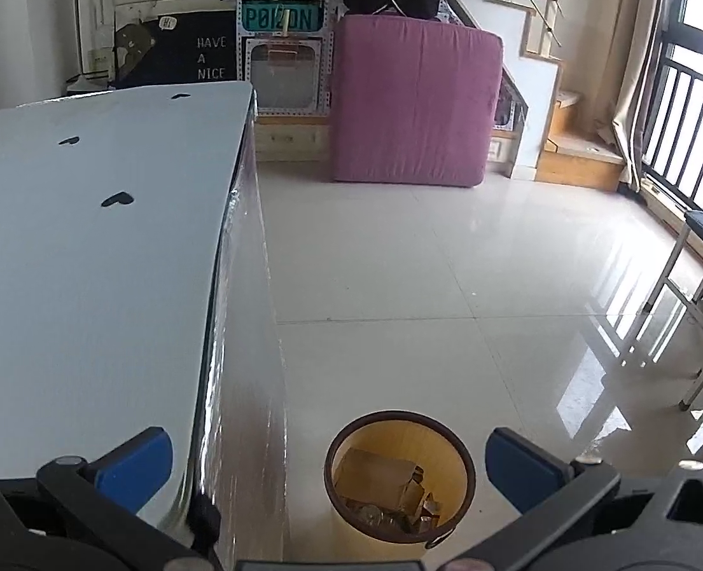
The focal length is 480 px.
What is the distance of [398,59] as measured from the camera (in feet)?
5.887

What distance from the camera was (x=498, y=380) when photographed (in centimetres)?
122.5

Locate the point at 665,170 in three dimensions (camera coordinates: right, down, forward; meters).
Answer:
(1.854, -0.715, 2.316)

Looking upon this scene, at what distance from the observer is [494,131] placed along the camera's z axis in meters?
2.251

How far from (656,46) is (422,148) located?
169.2 centimetres

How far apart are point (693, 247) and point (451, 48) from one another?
163.2cm

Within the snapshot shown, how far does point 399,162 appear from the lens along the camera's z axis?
80.61 inches

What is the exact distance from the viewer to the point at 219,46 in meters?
1.896

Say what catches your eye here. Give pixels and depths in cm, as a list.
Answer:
- pale blue table [12, 252]: 27.0 cm
- pink mattress [413, 100]: 189.4 cm
- round yellow trash bin [460, 468]: 72.5 cm

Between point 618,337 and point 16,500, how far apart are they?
1671 millimetres

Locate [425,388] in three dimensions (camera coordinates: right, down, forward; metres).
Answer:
(0.190, 0.260, 1.182)

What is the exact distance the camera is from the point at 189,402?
7.46 inches

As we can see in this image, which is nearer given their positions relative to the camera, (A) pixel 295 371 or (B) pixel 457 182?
(A) pixel 295 371

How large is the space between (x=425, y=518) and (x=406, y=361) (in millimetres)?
547

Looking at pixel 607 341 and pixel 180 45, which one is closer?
pixel 607 341

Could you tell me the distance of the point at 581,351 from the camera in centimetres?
135.6

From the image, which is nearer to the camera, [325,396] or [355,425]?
[355,425]

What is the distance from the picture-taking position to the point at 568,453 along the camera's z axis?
1.043 m
